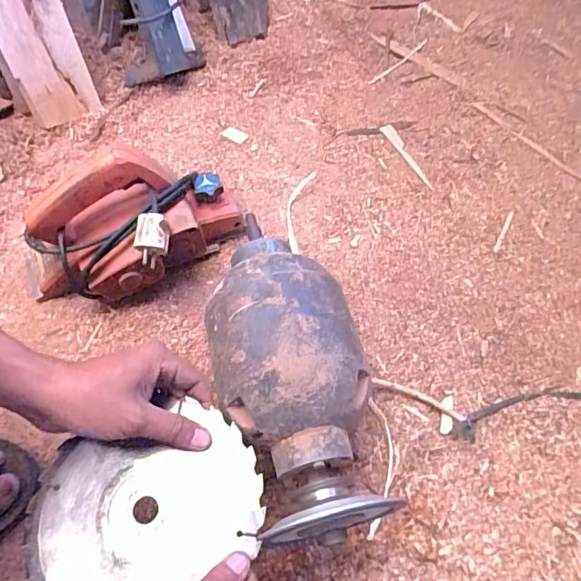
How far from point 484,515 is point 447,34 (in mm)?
949

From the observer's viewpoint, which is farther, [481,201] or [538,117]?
[538,117]

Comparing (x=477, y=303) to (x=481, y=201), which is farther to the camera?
(x=481, y=201)

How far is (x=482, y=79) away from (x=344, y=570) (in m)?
0.893

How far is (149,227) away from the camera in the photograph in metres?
0.558

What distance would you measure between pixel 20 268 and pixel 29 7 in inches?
15.53

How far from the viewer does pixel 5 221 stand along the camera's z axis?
719 mm

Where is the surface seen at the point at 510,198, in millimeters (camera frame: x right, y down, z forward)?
(342, -143, 781)

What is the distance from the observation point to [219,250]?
0.697m

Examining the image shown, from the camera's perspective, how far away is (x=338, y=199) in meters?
0.770

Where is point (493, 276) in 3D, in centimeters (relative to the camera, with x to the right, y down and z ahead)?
(27.8, -1.9, 69.1)

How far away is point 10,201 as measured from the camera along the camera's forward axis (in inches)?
28.83

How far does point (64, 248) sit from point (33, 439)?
0.717ft

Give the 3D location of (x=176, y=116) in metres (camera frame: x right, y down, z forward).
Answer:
(-0.199, -0.304, 0.881)

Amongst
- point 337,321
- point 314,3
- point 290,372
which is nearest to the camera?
point 290,372

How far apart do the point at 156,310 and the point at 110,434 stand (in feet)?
0.933

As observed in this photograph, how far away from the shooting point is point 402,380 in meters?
0.596

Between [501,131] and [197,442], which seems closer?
[197,442]

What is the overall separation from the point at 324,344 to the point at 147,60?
762mm

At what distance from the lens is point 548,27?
3.594 ft

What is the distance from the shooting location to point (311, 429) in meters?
0.401

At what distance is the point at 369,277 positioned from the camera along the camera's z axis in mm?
683

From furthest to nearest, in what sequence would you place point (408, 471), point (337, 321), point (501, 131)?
point (501, 131) > point (408, 471) > point (337, 321)
